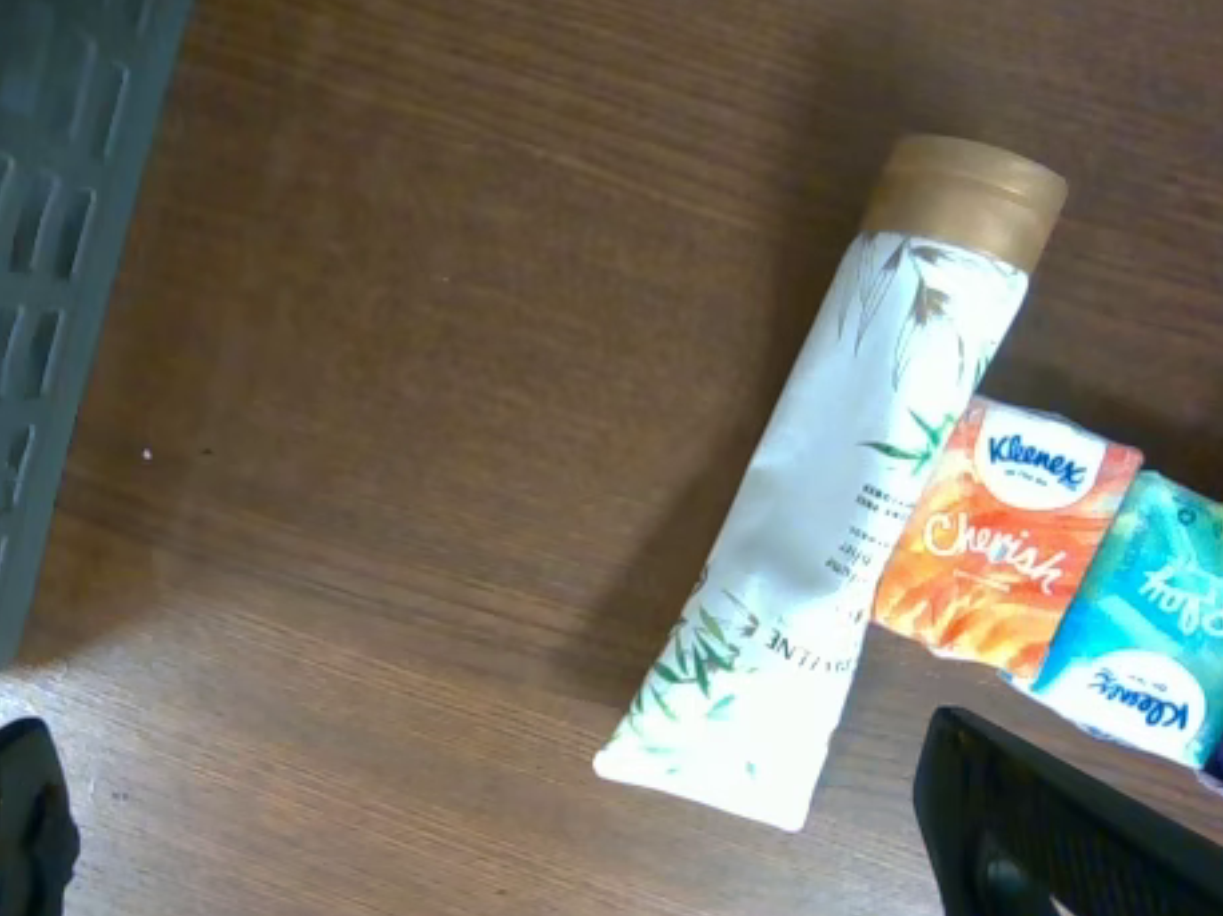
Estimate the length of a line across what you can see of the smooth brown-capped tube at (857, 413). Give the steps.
True span ≈ 20.8 cm
Edges: (694, 802), (971, 142)
Span in the image = sqrt((971 - 694)^2 + (802 - 142)^2) = 716 px
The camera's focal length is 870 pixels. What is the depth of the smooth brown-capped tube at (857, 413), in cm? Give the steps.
Depth = focal length * true span / span in the image = 870 * 20.8 / 716 = 25.3 cm
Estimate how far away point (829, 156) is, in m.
0.276
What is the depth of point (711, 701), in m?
0.261
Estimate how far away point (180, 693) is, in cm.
31.2
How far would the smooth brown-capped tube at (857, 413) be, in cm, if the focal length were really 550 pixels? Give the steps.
Depth = focal length * true span / span in the image = 550 * 20.8 / 716 = 16.0 cm
